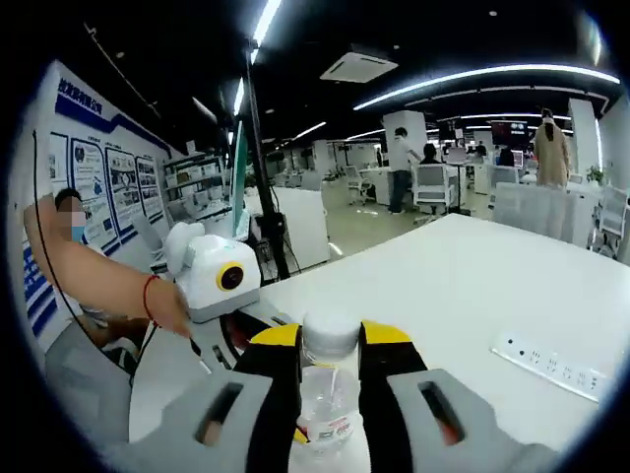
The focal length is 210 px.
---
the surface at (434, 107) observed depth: 4.42 m
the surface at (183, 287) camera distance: 0.13 m
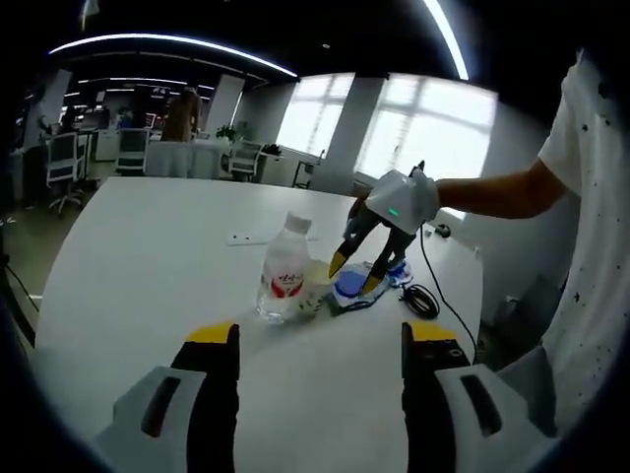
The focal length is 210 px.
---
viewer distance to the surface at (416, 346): 0.08 m
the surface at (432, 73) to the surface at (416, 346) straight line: 3.32 m
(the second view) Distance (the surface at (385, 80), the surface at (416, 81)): 0.53 m
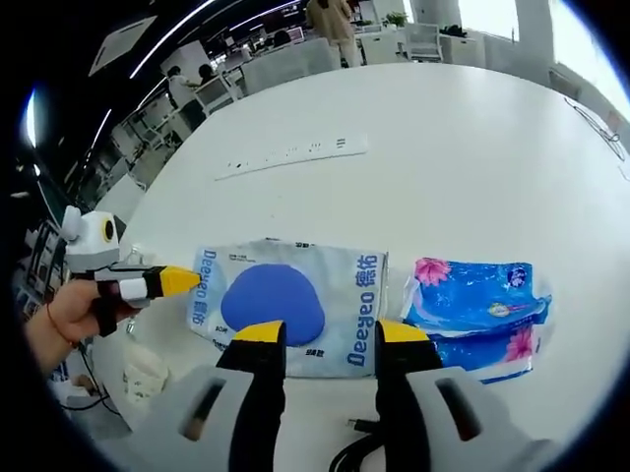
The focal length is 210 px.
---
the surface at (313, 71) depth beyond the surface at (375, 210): 0.52 m
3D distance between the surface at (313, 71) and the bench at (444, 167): 0.84 m
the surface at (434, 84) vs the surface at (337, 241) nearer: The surface at (337, 241)
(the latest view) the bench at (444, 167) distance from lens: 0.23 m
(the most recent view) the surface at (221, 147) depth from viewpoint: 0.46 m
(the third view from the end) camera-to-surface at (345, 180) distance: 5.22 m
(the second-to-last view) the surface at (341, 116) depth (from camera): 3.09 m
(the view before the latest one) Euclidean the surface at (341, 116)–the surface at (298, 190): 2.57 m
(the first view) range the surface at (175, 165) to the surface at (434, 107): 6.77 m
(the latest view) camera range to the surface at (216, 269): 0.21 m
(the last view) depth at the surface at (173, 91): 2.10 m
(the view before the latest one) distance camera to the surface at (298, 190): 1.24 m
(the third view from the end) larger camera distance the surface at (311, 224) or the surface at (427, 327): The surface at (311, 224)
